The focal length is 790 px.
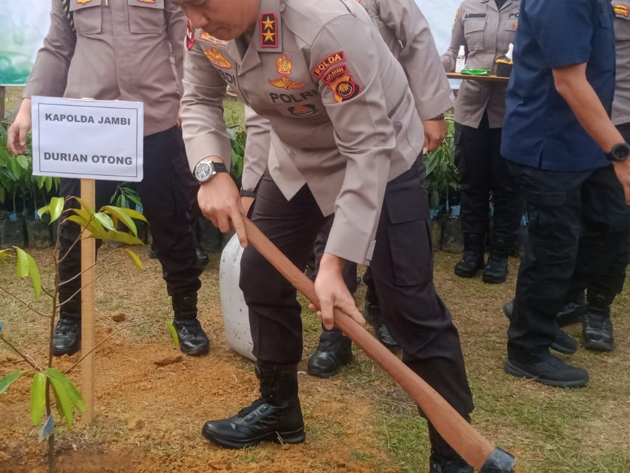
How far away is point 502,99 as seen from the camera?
483 cm

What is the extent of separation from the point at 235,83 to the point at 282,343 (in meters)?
0.94

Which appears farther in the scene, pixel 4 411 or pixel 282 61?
pixel 4 411

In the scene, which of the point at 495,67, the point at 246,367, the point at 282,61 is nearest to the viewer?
the point at 282,61

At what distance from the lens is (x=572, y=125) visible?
3352mm

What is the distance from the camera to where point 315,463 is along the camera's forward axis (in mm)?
2841

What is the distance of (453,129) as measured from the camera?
19.6ft

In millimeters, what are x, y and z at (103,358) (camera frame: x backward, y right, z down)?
(-3697, -1000, 577)

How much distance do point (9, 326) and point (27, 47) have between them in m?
3.15

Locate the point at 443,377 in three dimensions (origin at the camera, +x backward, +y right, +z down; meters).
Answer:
(-2.45, 0.38, 0.42)

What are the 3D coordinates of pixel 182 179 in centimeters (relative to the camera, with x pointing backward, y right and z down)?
(-357, -61, -26)

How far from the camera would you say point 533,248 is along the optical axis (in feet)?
11.6

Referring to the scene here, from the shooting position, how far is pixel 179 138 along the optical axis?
3.61 meters

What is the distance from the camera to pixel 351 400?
133 inches

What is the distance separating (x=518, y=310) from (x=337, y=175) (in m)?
1.57

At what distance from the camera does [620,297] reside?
16.0ft

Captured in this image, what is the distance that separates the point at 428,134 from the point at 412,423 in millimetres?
1331

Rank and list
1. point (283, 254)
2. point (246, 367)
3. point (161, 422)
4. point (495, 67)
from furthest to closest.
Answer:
point (495, 67) > point (246, 367) > point (161, 422) > point (283, 254)

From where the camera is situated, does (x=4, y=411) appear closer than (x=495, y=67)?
Yes

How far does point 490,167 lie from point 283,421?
105 inches

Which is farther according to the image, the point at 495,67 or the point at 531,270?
the point at 495,67

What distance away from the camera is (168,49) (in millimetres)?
3615

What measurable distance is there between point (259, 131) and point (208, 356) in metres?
1.18
